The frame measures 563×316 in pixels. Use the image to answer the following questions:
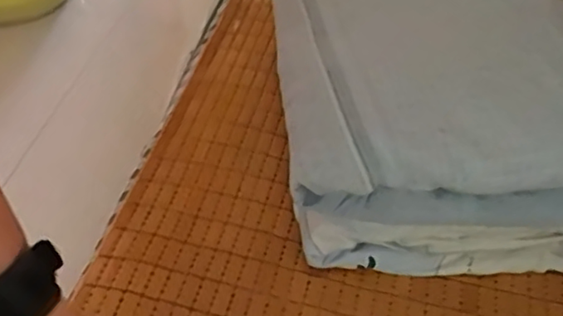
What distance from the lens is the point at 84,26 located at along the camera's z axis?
61.93 inches

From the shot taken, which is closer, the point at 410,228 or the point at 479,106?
the point at 479,106

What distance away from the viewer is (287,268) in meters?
0.60

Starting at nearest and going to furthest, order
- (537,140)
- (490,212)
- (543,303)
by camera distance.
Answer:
1. (537,140)
2. (490,212)
3. (543,303)

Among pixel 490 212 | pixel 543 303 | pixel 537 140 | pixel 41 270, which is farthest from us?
pixel 543 303

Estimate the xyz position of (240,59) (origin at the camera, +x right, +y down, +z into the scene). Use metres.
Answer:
(-0.051, -0.124, 0.789)

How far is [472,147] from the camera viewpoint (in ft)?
1.59

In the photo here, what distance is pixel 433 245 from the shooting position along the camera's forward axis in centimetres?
58.2

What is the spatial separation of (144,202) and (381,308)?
262 millimetres

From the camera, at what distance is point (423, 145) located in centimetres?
48.7

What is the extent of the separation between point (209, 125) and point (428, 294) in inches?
11.77

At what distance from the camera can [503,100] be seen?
50.1 cm

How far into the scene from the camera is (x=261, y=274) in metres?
0.60

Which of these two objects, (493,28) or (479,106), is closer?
(479,106)

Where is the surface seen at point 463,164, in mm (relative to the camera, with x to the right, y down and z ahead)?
(140, 5, 484)

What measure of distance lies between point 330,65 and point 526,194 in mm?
195

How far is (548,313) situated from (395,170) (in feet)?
0.71

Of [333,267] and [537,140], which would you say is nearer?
[537,140]

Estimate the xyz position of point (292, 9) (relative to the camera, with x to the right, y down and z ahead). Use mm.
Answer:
(11, -149, 630)

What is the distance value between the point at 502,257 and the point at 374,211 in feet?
0.46

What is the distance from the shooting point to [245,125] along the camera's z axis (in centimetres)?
71.0

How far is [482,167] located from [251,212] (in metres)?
0.25

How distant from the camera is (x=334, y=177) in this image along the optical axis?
495 mm
